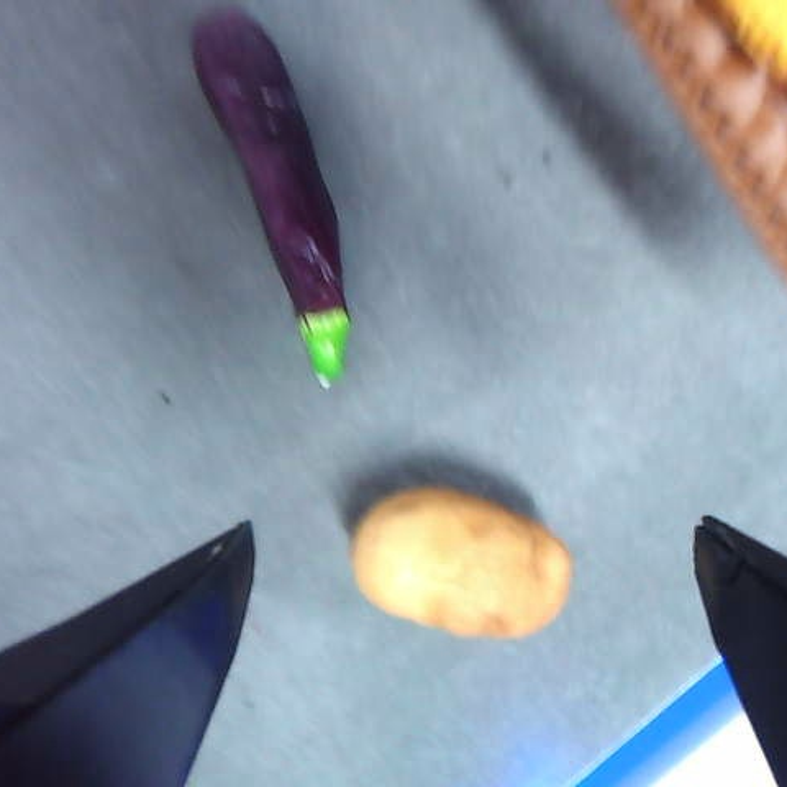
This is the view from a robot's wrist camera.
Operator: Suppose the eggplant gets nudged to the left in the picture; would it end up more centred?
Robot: no
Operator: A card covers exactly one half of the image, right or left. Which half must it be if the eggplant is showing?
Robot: right
